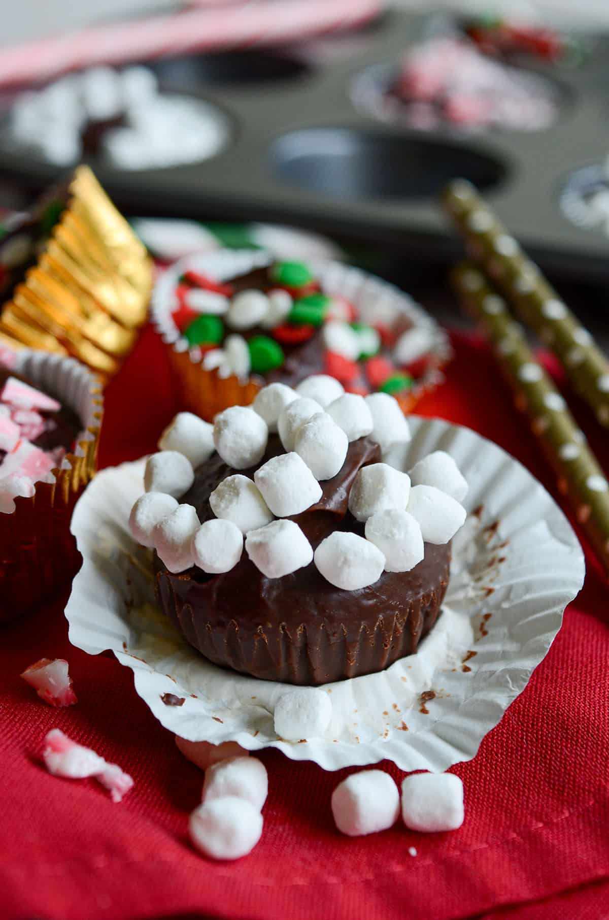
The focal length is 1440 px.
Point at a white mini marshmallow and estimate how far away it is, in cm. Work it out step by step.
Location: (226, 828)
Edges: (191, 831), (261, 824)
Span in pixels = sqrt((261 - 191)^2 + (831 - 824)^2) = 70 px
Actual span: about 1.2 cm
Depth = focal length * actual span / span in pixels = 1440 * 1.2 / 70 = 24.7 cm
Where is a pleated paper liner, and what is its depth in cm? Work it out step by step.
Location: (330, 280)
Edges: (159, 332), (430, 318)
Span in pixels = sqrt((430 - 159)^2 + (332 - 318)^2) = 271 px
Actual span: about 6.8 cm
Depth = focal length * actual span / span in pixels = 1440 * 6.8 / 271 = 36.1 cm
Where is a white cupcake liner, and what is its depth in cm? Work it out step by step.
Location: (367, 708)
Edges: (76, 645), (566, 604)
Span in pixels = sqrt((566 - 76)^2 + (645 - 604)^2) = 492 px
Actual span: about 9.0 cm
Depth = focal length * actual span / span in pixels = 1440 * 9.0 / 492 = 26.3 cm
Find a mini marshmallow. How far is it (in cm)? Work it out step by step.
Location: (209, 752)
Edges: (177, 749), (248, 753)
Span in pixels = sqrt((248 - 177)^2 + (753 - 749)^2) = 71 px
Actual span: about 1.2 cm
Depth = focal length * actual span / span in pixels = 1440 * 1.2 / 71 = 24.3 cm
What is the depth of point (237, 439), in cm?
25.8
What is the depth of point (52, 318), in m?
0.330
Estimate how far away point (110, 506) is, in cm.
28.0
